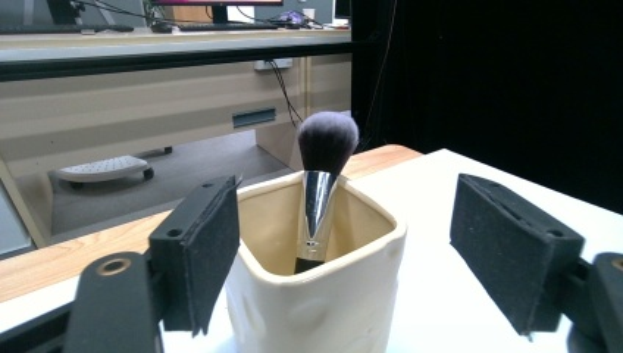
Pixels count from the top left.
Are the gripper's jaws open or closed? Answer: Open
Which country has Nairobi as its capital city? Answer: Nairobi is the capital of Kenya.
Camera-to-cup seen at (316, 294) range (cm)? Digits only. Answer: 12.9
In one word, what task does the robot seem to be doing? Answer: Grasping
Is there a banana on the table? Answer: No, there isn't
